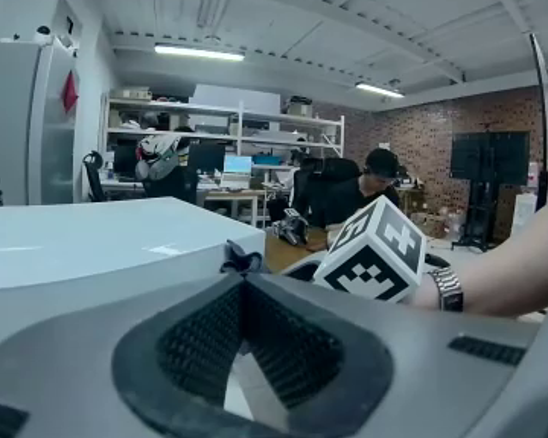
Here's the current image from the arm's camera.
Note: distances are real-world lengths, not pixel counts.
> Now find how far the spot at (x=113, y=169) is from the spot at (x=396, y=88).
Approx. 16.2 ft
> How far is the spot at (x=218, y=43) from me, looking through this camera?
Approx. 9.1 ft
> I need to know if the spot at (x=434, y=140) is closer than 8 ft to the camera. (Y/N)
N
> which of the spot at (x=442, y=52) and the spot at (x=433, y=131) does the camera see from farther away
The spot at (x=433, y=131)
> For this photo, is the spot at (x=396, y=88) or the spot at (x=113, y=169) closer to the camera?
The spot at (x=113, y=169)
